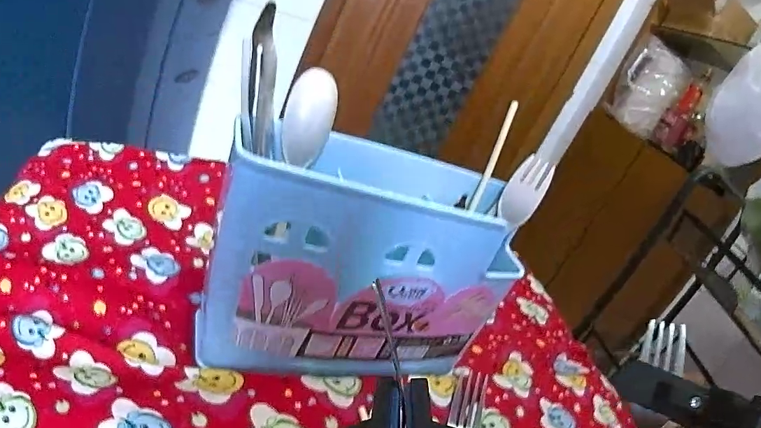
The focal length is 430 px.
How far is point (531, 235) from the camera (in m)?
1.380
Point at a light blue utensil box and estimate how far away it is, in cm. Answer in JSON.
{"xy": [303, 241], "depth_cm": 19.7}
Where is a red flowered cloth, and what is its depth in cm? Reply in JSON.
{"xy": [51, 417], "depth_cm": 14.9}
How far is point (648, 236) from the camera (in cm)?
51.7
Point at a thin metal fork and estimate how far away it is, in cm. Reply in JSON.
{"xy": [467, 402], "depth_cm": 29.1}
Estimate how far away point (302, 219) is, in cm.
18.9
